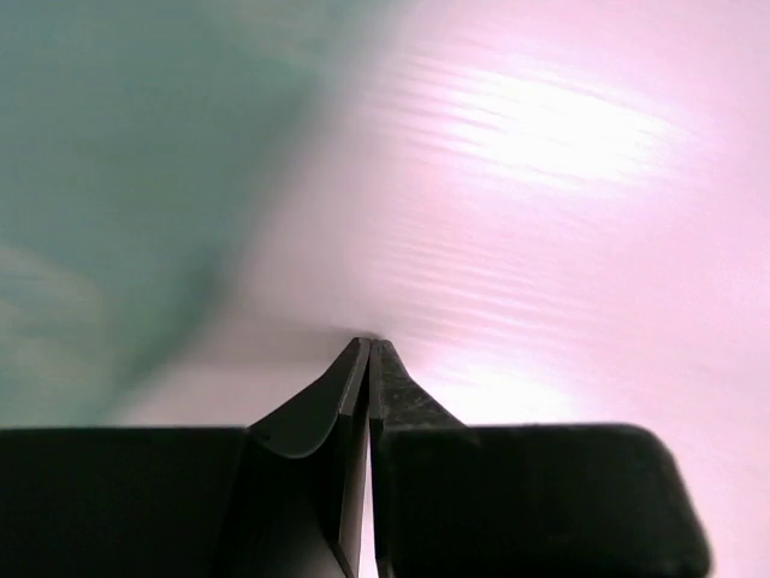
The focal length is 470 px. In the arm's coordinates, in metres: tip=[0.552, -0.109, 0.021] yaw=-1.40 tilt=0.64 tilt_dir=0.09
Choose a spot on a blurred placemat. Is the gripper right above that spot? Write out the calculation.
Blurred placemat: pixel (132, 180)
Going straight down, the gripper lands at: (369, 346)
Error right in the picture ≈ -0.064 m
Error up in the picture ≈ 0.053 m
Picture right, in the arm's axes = (cos(yaw), sin(yaw)) = (cos(-1.40), sin(-1.40)) = (0.170, -0.985)
Picture up, in the arm's axes = (-sin(yaw), cos(yaw)) = (0.985, 0.170)
Move = error right * picture right + error up * picture up = -0.064 * (0.170, -0.985) + 0.053 * (0.985, 0.170) = (0.041, 0.072) m
Goal = tip + move = (0.552, -0.109) + (0.041, 0.072) = (0.593, -0.037) m
Distance to move = sqrt(0.041^2 + 0.072^2) = 0.083 m
Lined up (within 0.02 m)? 0.083 >= 0.02, so no
